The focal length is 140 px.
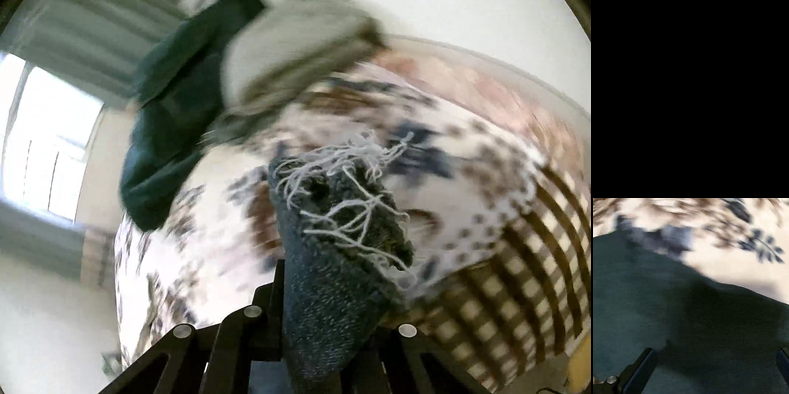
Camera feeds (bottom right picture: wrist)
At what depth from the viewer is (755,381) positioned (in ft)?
0.433

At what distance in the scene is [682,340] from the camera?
14.9 centimetres

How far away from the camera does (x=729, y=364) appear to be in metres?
0.140

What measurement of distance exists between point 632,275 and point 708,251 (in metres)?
0.102

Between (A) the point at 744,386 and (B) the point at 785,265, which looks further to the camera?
(B) the point at 785,265

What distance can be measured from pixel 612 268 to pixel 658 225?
0.089 metres

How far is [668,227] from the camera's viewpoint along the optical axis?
0.191 m

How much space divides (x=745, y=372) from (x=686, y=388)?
2.74 inches

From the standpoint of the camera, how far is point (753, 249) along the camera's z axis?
177 mm

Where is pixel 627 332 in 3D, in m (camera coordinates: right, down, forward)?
(-0.077, 0.042, 0.155)

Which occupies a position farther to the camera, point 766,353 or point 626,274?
point 626,274

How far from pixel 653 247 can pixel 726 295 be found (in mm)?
115

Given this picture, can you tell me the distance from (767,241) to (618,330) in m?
0.236

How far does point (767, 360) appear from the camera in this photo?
0.137m

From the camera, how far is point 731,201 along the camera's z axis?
195mm

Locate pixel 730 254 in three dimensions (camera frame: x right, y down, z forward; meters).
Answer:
(0.050, -0.055, 0.176)

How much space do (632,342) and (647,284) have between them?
0.070 meters

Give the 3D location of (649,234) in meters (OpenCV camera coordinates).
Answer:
(-0.063, -0.089, 0.190)

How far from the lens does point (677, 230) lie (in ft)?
0.616

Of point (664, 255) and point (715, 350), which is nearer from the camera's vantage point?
point (715, 350)

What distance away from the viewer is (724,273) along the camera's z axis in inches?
6.71
